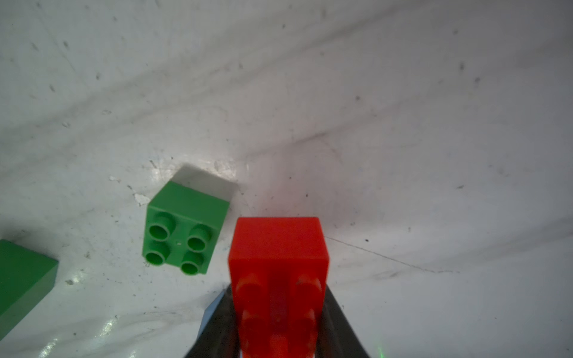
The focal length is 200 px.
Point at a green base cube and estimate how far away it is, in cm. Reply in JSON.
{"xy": [186, 214], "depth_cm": 8.8}
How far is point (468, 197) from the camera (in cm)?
10.4
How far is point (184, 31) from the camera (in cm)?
7.2
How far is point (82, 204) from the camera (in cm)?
10.7
